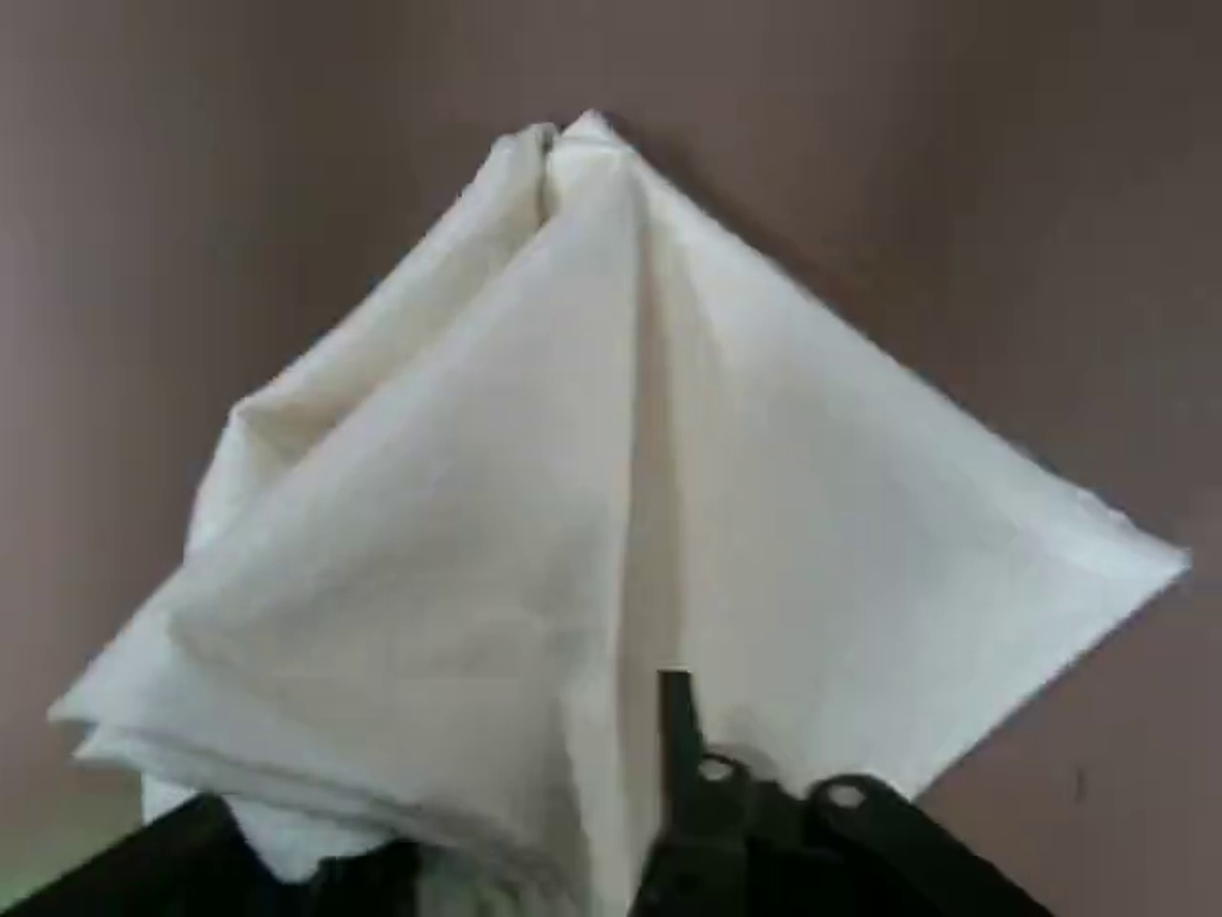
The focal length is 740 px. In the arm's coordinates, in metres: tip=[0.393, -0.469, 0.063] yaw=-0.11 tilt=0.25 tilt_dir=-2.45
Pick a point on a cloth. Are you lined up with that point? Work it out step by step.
Cloth: pixel (587, 457)
Going straight down, the gripper lands at: (575, 709)
Error right in the image ≈ -0.004 m
Error up in the image ≈ 0.046 m
Image right, in the arm's axes = (cos(yaw), sin(yaw)) = (cos(-0.11), sin(-0.11)) = (0.994, -0.110)
Image up, in the arm's axes = (-sin(yaw), cos(yaw)) = (0.110, 0.994)
Move = error right * image right + error up * image up = -0.004 * (0.994, -0.110) + 0.046 * (0.110, 0.994) = (0.001, 0.046) m
New position = tip + move = (0.393, -0.469) + (0.001, 0.046) = (0.394, -0.423) m
Length of the move = sqrt(0.001^2 + 0.046^2) = 0.046 m
Lined up (within 0.02 m)? 0.046 >= 0.02, so no
